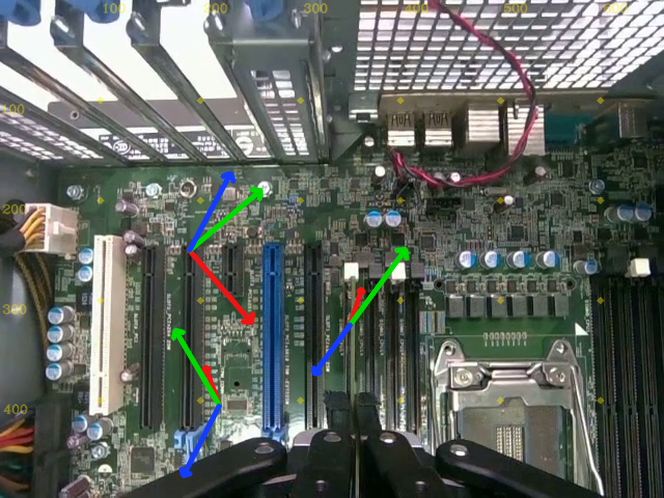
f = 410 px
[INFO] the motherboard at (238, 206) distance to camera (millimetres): 213
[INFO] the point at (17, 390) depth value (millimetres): 193
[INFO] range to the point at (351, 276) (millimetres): 191
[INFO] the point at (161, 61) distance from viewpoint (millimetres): 115
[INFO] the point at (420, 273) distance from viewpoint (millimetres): 189
